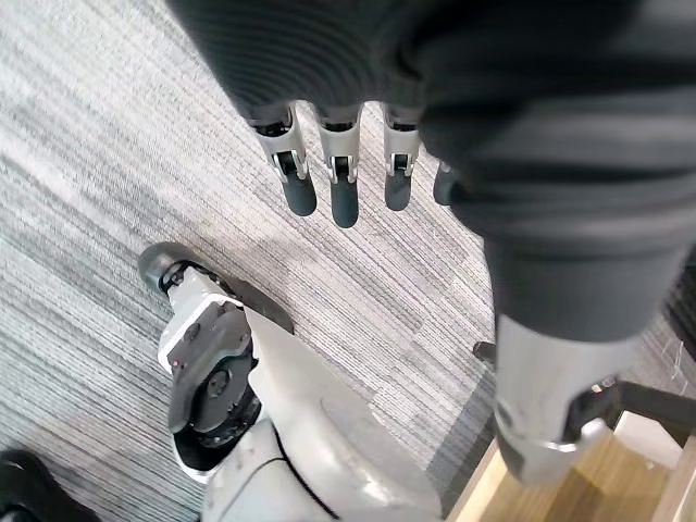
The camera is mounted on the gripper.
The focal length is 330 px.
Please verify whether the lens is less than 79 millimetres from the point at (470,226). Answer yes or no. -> Yes.
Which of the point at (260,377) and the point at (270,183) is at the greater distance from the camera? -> The point at (270,183).
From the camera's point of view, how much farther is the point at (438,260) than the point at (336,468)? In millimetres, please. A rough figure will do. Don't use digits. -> Four hundred ten millimetres.
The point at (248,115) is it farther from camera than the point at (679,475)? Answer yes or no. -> No.
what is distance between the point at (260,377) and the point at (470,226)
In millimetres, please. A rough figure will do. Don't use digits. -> Eighty-eight millimetres.
